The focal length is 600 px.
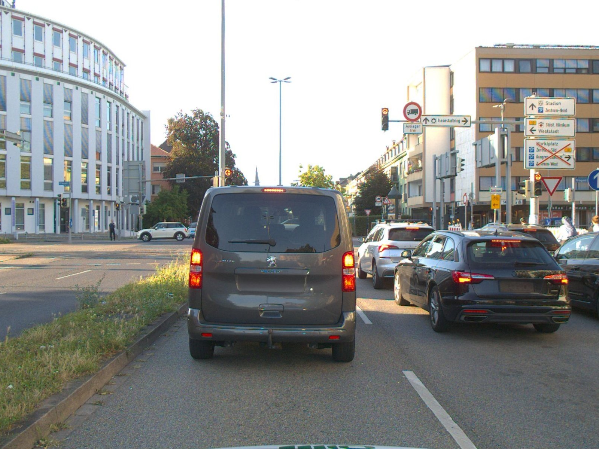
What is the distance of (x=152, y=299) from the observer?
28.8ft

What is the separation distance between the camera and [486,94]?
2385 inches

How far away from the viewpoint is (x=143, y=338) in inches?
286

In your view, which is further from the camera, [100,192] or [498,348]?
[100,192]

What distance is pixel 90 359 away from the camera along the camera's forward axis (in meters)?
5.87

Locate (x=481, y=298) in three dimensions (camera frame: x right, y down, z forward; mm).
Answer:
(2400, 929, 7990)

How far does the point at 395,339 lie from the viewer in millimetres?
8062

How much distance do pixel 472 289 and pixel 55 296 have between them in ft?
28.6

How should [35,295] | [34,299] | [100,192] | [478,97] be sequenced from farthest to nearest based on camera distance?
[100,192] > [478,97] > [35,295] > [34,299]

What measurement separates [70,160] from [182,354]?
61571 millimetres

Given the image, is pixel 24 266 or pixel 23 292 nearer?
pixel 23 292

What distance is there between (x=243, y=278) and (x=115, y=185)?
6914 centimetres

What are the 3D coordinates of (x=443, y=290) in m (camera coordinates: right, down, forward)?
(2.02, 0.88, 8.49)

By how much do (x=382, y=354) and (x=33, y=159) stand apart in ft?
197

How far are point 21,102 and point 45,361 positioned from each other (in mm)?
60381

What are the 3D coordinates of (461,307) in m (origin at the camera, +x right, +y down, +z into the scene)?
(2.18, 1.05, 8.13)

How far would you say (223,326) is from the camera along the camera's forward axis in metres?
6.14

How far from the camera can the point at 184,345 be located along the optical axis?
7528 millimetres

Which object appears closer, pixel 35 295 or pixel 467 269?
pixel 467 269

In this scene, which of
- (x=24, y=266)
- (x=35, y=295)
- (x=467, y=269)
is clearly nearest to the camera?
(x=467, y=269)

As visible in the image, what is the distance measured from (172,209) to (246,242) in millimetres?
74683

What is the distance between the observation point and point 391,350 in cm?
739

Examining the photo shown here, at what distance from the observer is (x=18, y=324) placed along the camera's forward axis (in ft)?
29.6
